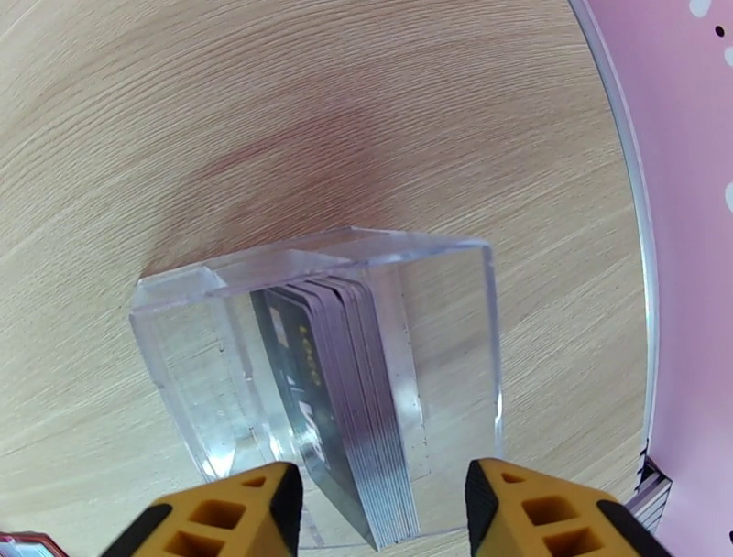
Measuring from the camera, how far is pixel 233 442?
0.145m

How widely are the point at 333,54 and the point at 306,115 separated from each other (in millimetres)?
28

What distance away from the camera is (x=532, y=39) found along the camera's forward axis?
0.144m

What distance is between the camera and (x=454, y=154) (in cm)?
15.0

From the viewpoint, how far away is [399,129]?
0.468 ft

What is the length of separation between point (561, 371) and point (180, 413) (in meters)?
0.189

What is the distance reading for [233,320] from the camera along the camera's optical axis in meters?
0.136

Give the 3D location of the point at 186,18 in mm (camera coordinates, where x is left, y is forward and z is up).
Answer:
(79, 111, 110)

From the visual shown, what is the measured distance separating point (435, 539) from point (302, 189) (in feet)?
0.695

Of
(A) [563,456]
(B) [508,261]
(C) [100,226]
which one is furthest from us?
(A) [563,456]

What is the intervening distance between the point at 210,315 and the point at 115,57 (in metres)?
0.121

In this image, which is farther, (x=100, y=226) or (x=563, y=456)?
(x=563, y=456)

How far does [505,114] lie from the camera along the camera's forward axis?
5.92 inches

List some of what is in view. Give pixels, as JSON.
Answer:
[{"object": "clear plastic case", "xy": [441, 303]}, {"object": "credit cards", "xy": [353, 393]}]

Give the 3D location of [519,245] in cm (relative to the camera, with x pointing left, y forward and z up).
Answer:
(-6.3, 16.5, 1.9)

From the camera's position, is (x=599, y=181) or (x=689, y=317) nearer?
(x=599, y=181)

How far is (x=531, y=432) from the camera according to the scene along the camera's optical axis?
0.632 ft

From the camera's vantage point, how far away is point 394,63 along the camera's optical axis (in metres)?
0.135
